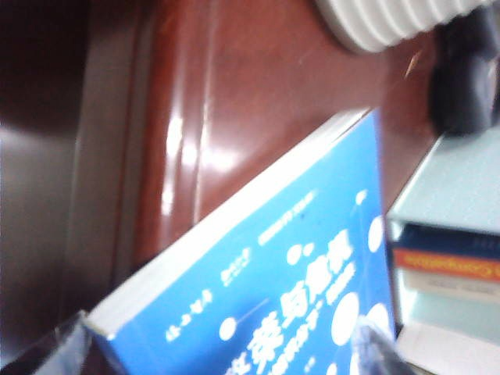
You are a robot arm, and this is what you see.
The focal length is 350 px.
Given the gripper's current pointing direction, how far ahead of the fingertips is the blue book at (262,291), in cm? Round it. 4 centimeters
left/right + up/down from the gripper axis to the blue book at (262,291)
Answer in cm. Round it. right 1 centimeter; down 2 centimeters
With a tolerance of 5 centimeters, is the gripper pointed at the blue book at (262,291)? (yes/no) yes
